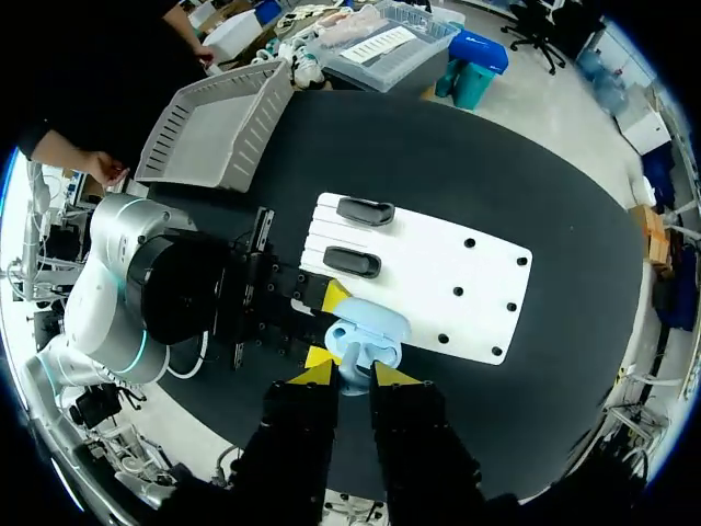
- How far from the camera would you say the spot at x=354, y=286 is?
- About 28.3 centimeters.
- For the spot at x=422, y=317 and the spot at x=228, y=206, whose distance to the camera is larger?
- the spot at x=228, y=206
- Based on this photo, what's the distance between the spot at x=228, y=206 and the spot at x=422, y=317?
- They're about 33.9 centimeters apart.
